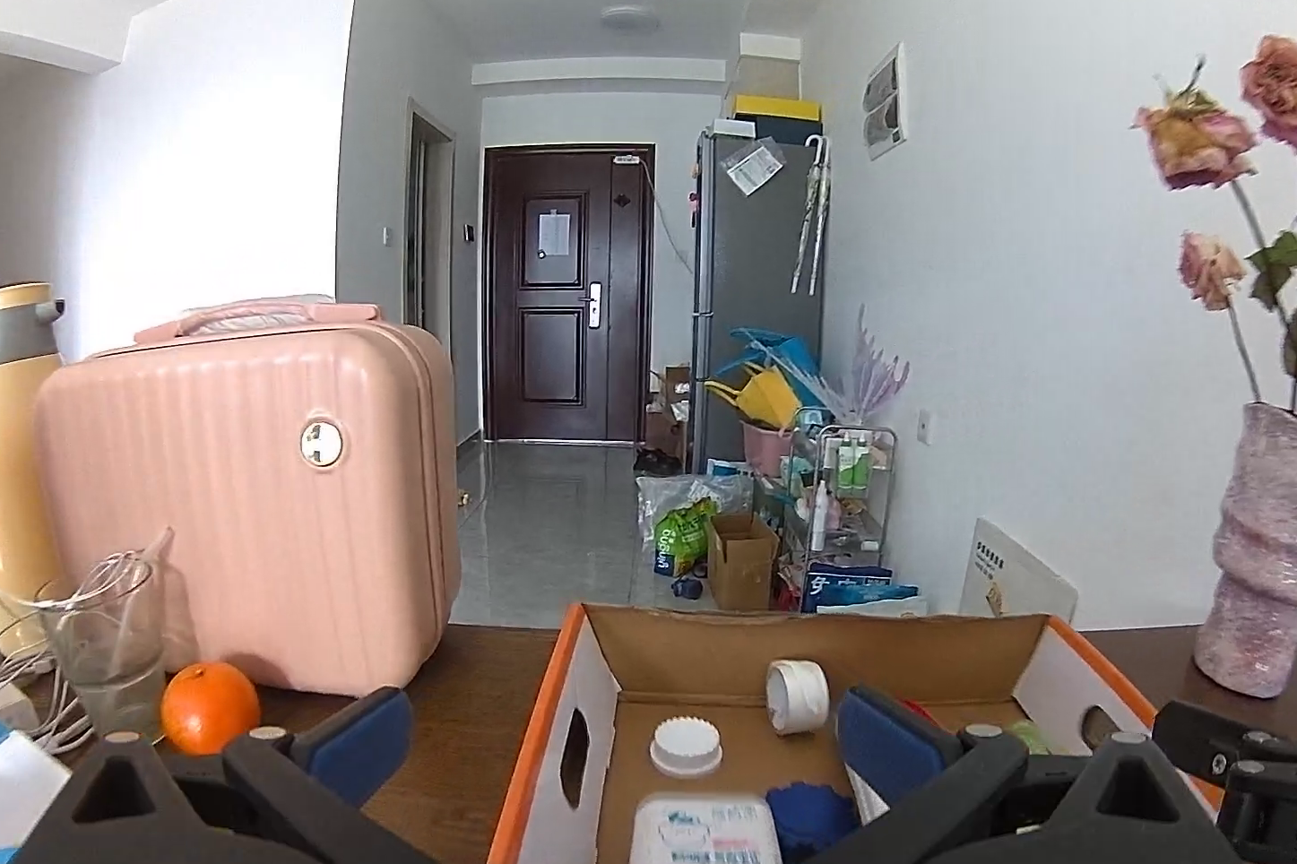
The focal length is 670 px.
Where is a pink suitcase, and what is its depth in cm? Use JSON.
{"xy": [246, 514], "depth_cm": 34.8}
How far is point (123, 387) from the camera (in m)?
0.318
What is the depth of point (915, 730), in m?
0.104
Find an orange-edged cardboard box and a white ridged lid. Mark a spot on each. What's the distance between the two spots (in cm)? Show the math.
Orange-edged cardboard box: pixel (541, 738), depth ≈ 27.7 cm
White ridged lid: pixel (687, 747), depth ≈ 35.4 cm
Difference across the image ≈ 7.6 cm
Depth difference = 35.4 − 27.7 = 7.7 cm
Straight-line distance = √(difference across the image² + depth difference²) = √(7.6² + 7.7²) = 10.8 cm
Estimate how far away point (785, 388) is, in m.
2.434
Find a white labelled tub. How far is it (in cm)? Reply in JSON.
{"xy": [707, 836], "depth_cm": 25.3}
